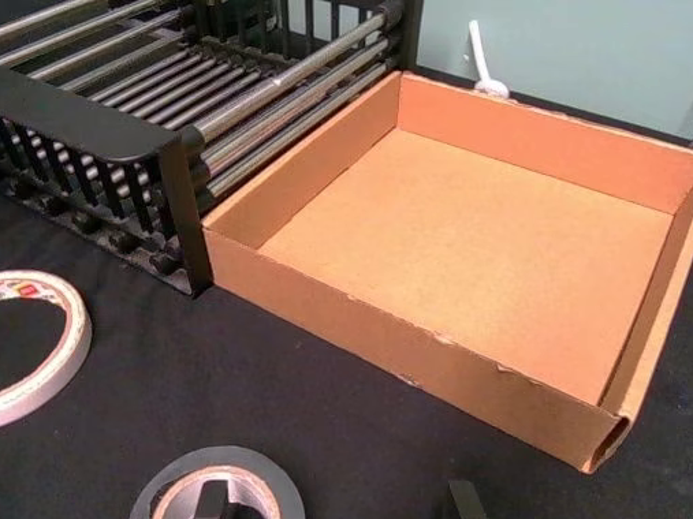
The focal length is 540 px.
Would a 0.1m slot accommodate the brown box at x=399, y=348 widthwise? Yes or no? No.
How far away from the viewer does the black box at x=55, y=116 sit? 0.229m.
